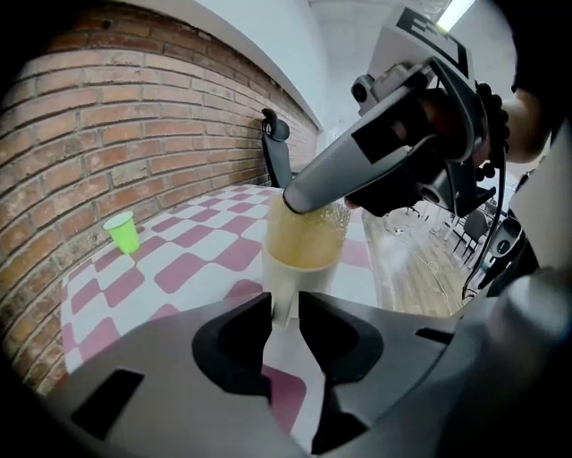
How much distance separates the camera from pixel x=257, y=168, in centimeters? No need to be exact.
Approximately 85 centimeters.
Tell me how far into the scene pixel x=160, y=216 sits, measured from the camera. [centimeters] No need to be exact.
Roughly 35 centimeters.
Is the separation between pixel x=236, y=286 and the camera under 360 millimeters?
Yes.
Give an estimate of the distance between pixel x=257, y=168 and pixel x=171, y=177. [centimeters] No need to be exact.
About 57 centimeters apart.
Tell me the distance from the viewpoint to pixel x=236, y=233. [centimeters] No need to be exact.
Pixel x=236, y=233 sits about 30 centimeters away.
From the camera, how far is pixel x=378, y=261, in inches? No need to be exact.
The camera is 53 inches from pixel x=378, y=261.
